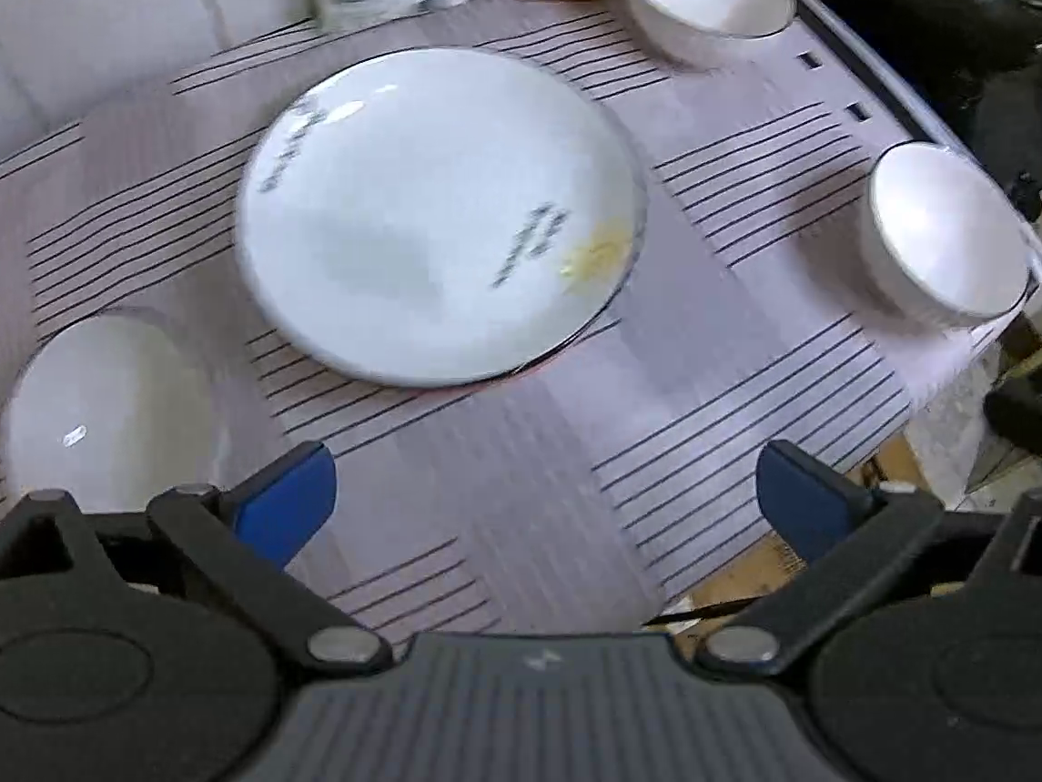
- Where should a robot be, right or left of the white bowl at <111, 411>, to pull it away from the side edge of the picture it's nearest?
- Right.
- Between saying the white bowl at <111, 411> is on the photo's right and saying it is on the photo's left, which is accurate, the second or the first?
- The second.
